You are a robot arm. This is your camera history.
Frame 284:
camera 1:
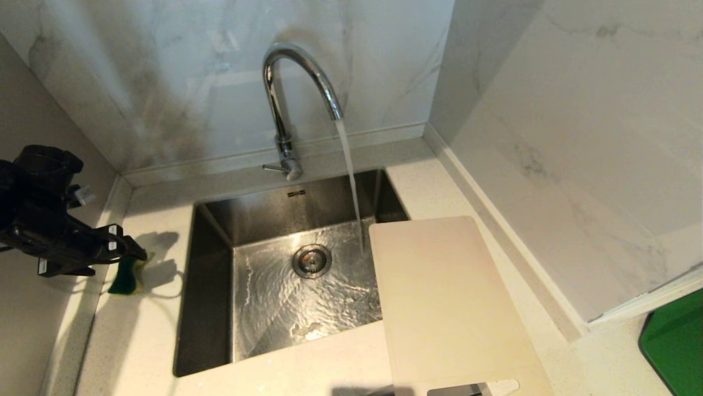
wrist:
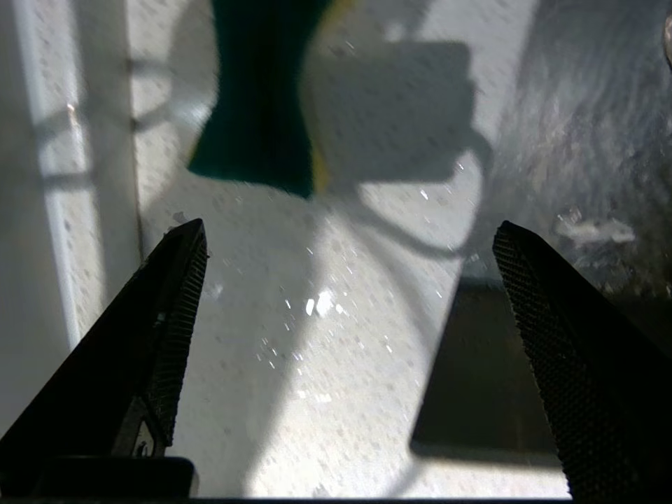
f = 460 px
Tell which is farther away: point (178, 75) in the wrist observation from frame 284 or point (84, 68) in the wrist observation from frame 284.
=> I'd go with point (178, 75) in the wrist observation from frame 284.
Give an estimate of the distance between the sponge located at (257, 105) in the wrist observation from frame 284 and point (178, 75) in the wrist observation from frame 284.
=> approx 0.036 m
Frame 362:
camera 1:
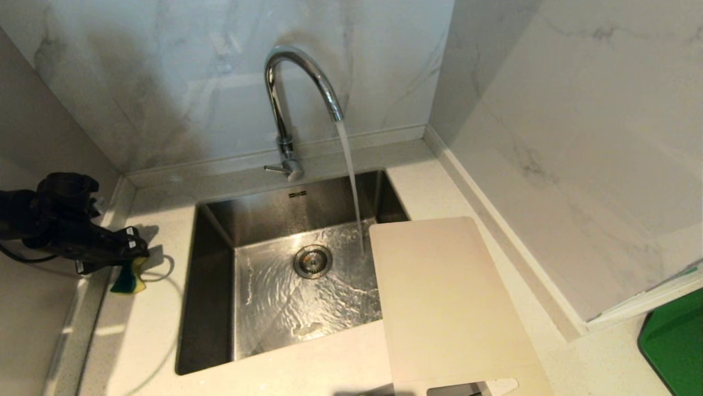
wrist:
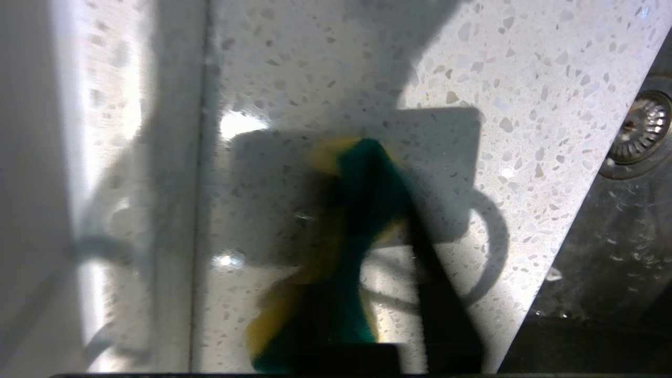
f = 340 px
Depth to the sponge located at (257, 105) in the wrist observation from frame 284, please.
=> Around 0.178 m.
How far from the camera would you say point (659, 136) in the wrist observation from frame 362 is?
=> Around 0.379 m.
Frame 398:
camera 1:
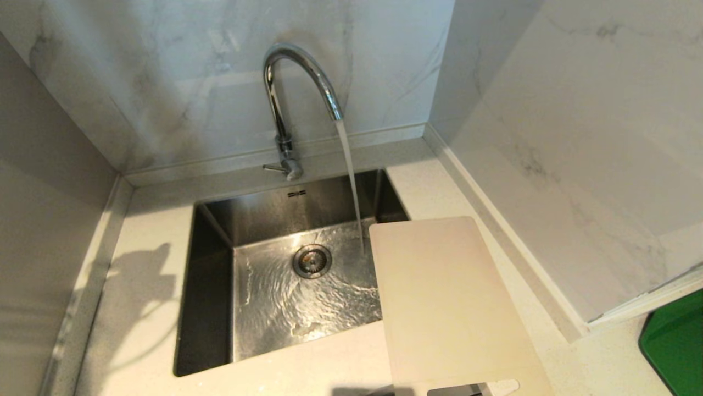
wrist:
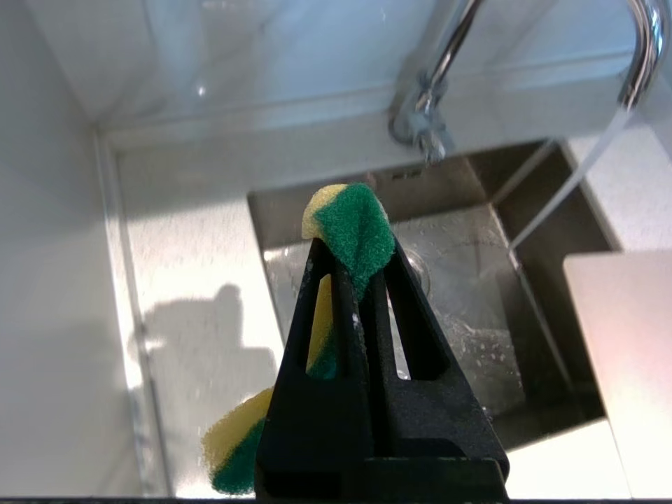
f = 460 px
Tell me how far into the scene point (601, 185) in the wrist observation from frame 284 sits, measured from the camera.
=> Depth: 0.459 m.
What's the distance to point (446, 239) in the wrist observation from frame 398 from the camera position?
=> Close to 0.905 m.
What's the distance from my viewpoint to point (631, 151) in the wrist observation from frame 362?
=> It's about 0.386 m away.
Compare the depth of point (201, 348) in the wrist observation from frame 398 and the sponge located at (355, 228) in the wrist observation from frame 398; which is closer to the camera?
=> The sponge located at (355, 228) in the wrist observation from frame 398 is nearer the lens.
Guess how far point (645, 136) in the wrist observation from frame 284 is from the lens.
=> It's about 0.440 m away.
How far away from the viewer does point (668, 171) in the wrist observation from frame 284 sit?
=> The depth is 0.456 m.
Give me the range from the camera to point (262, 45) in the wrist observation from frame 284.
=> I'd estimate 0.178 m.
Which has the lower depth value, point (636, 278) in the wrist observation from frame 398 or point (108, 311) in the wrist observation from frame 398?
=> That's point (108, 311) in the wrist observation from frame 398.
